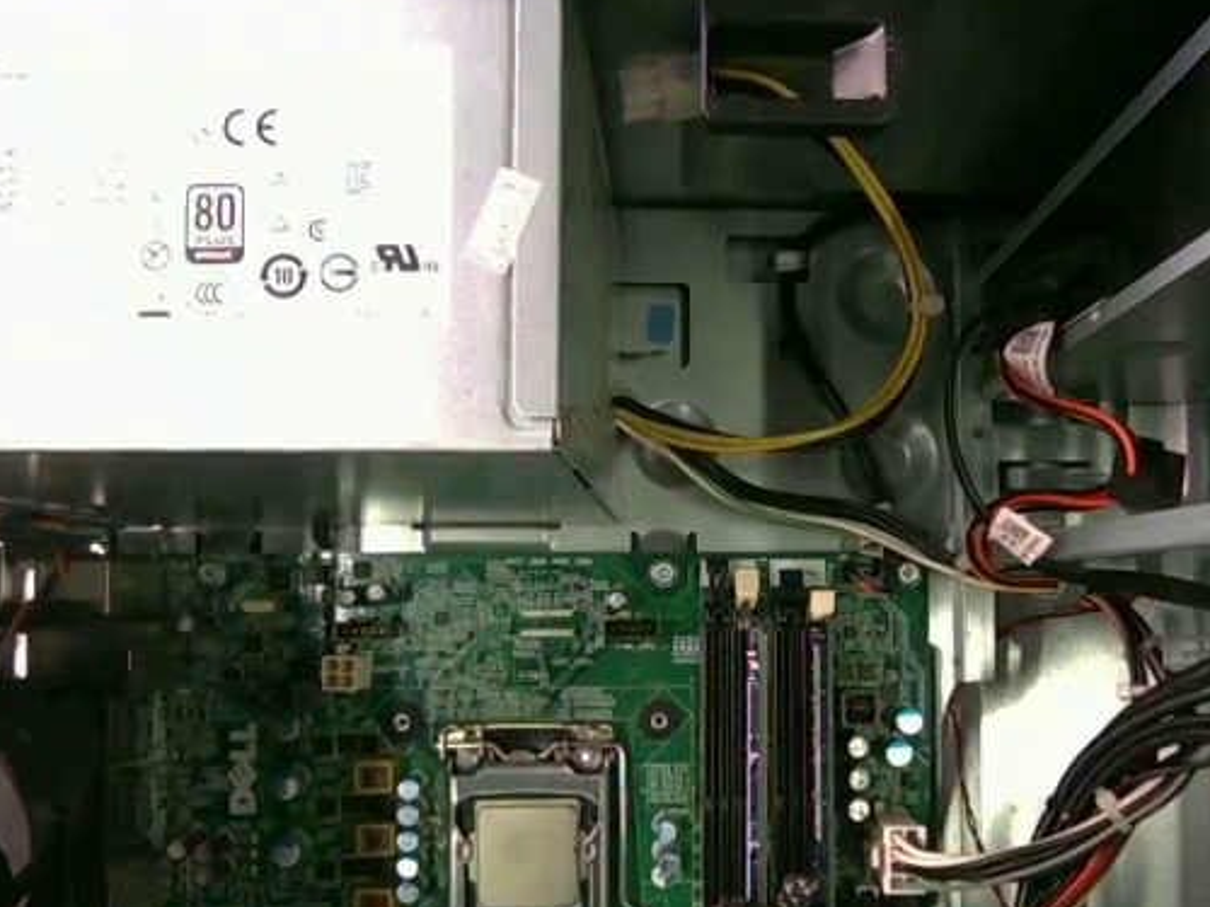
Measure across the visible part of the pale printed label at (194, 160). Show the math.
Physical size ≈ 4.0 cm
Edge pixels: (193, 312), (195, 46)
Size in pixels = sqrt((195 - 193)^2 + (312 - 46)^2) = 266 px
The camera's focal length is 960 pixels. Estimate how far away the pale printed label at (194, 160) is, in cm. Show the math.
Distance from the camera = focal length * physical size / size in pixels = 960 * 4.0 / 266 = 14.4 cm
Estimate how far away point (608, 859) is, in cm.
27.6
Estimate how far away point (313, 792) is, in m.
0.278
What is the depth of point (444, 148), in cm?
14.3
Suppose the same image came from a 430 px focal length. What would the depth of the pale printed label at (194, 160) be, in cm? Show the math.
Distance from the camera = focal length * physical size / size in pixels = 430 * 4.0 / 266 = 6.5 cm
